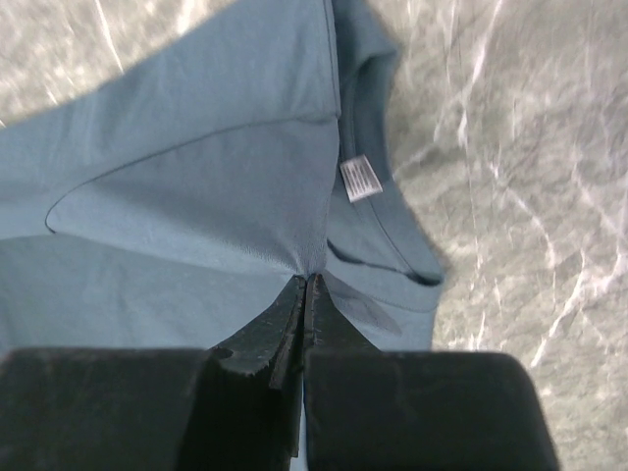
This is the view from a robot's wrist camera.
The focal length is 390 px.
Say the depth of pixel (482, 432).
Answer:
1.2 in.
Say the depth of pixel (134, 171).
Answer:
11.6 in.
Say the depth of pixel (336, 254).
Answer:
11.8 in.
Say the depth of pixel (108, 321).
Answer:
15.1 in.
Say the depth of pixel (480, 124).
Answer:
9.5 in.
